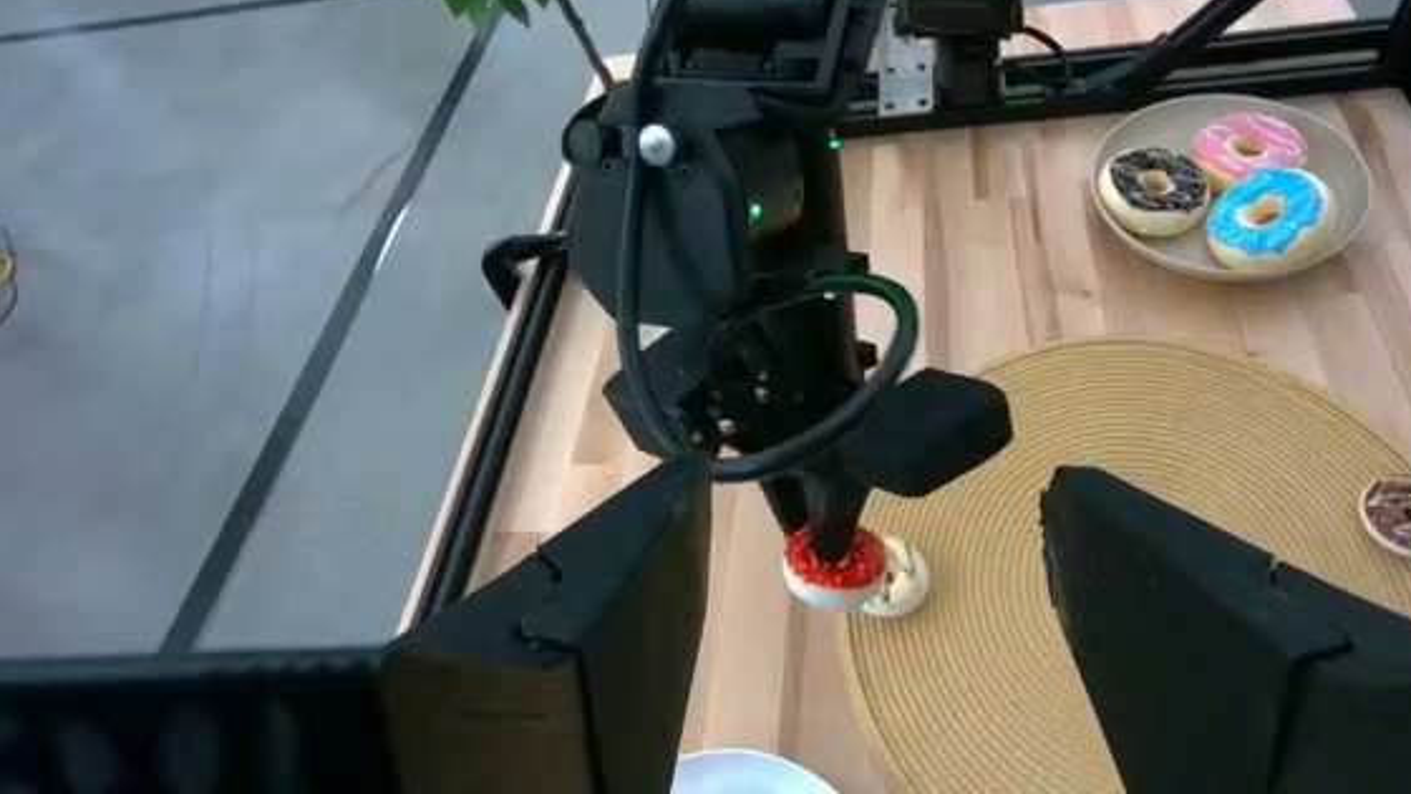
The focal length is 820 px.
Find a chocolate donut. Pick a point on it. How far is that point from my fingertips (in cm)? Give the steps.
Where the fingertips would meet: at (886, 491), depth ≈ 11.0 cm
Chocolate donut: at (1404, 507), depth ≈ 46.3 cm
Ahead = object depth - fingertip depth = 46.3 - 11.0 = 35.3 cm
Right of the fingertips ≈ 33.1 cm
Down from the fingertips ≈ 7.2 cm
Straight-line distance = √(ahead² + right² + down²) = √(35.3² + 33.1² + 7.2²) = 48.9 cm
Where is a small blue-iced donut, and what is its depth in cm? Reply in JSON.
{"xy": [1271, 218], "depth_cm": 57.4}
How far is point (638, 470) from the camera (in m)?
0.594
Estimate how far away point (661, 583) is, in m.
0.080
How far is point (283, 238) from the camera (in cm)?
231.2
